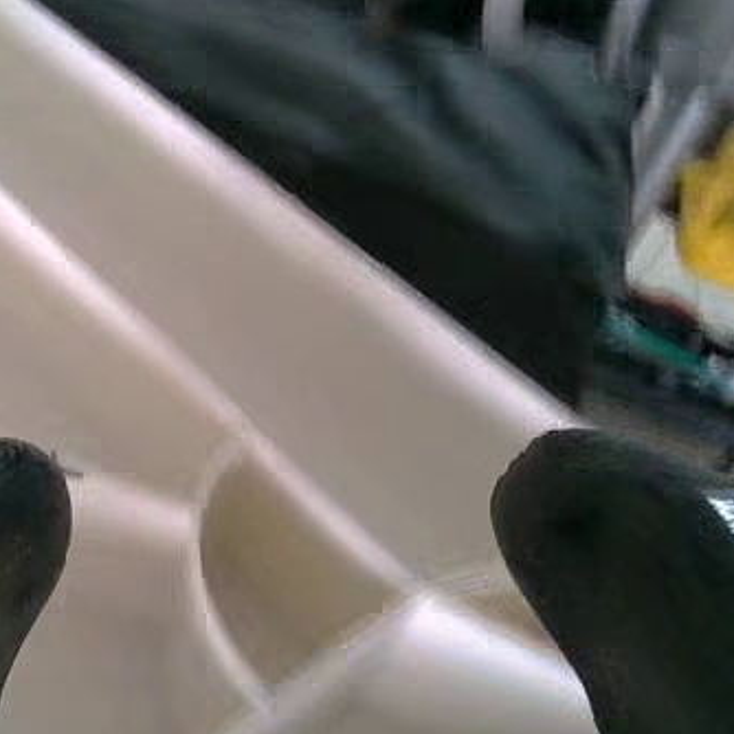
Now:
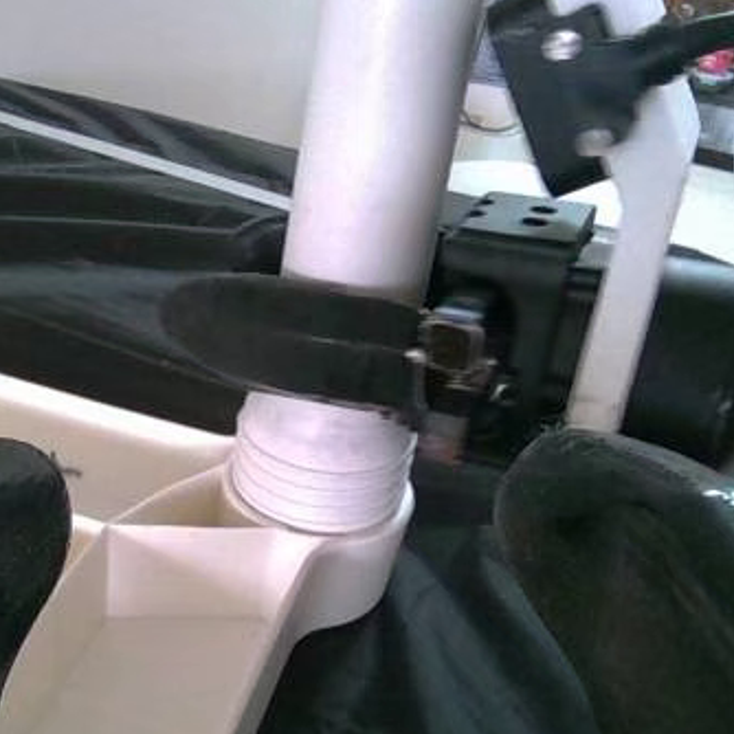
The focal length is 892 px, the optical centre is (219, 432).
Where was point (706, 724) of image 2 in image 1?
on the gripper
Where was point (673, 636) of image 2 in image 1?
on the gripper
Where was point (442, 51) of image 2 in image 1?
out of view
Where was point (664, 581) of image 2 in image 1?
on the gripper
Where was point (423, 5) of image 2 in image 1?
out of view
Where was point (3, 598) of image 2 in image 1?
on the gripper
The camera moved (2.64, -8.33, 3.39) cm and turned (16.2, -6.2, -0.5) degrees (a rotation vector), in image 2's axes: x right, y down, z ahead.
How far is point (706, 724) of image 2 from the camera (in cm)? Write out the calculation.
Same point in image 1: it moves with the camera, so can't triangulate
Estimated depth ≈ 6.7 cm
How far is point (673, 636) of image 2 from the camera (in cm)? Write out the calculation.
Same point in image 1: it moves with the camera, so can't triangulate
Estimated depth ≈ 7.0 cm
